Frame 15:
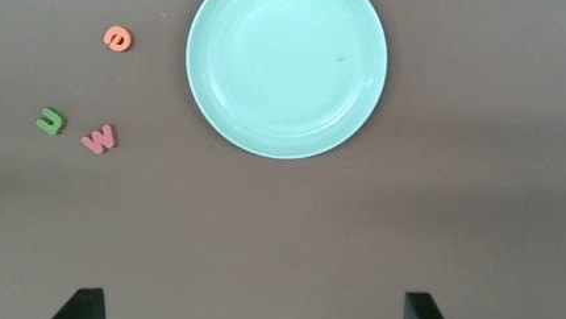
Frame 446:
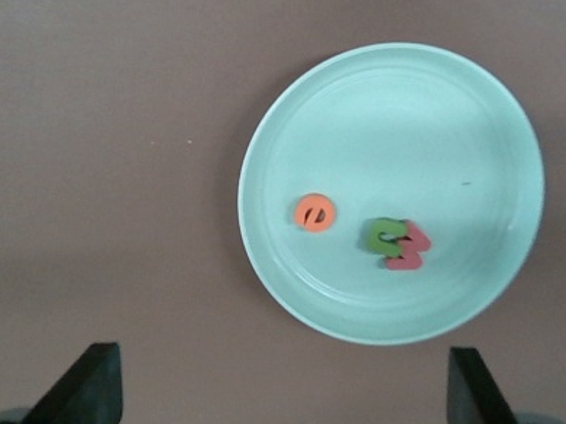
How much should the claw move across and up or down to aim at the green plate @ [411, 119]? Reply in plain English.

69 millimeters to the right and 59 millimeters up, then it's aligned.

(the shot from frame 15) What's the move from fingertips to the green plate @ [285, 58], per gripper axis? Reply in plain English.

Roughly 7 millimeters to the right, 78 millimeters up and 371 millimeters forward.

